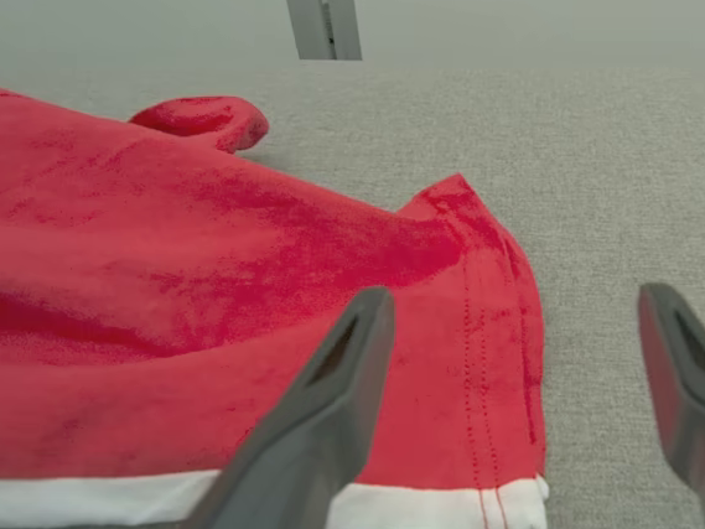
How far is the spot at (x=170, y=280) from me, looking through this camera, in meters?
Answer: About 0.215m
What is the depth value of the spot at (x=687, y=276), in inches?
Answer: About 8.6in
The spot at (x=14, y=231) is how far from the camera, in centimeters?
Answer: About 22.5cm
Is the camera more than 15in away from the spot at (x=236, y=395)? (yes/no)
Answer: No
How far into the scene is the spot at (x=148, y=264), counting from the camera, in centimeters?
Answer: About 21.5cm
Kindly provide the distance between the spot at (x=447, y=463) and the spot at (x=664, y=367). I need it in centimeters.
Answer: About 9.8cm
